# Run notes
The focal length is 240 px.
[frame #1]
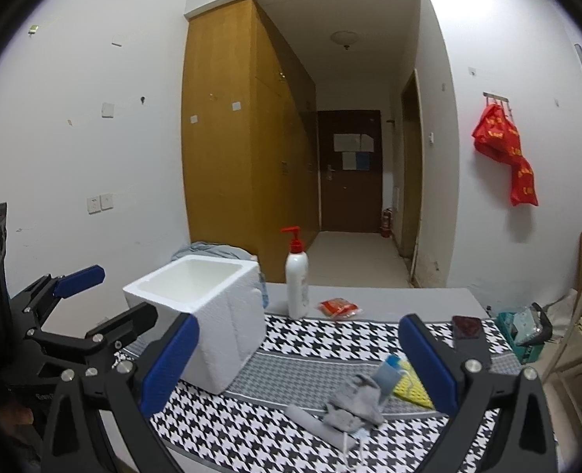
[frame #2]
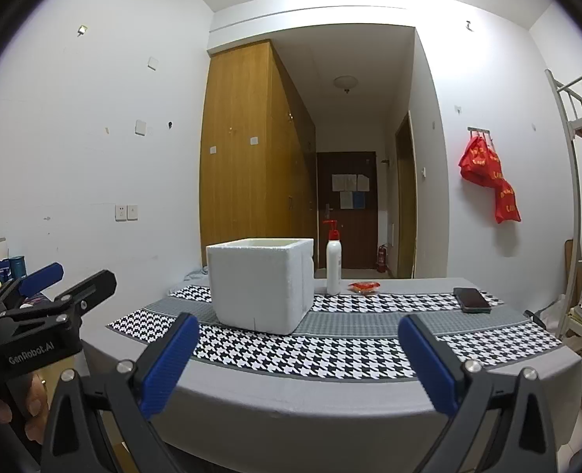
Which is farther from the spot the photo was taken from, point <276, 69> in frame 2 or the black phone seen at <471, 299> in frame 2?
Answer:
point <276, 69> in frame 2
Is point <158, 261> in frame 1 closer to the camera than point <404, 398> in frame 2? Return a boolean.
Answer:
false
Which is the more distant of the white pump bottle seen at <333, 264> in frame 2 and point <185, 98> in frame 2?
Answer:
point <185, 98> in frame 2
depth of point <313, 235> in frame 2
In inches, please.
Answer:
152.1
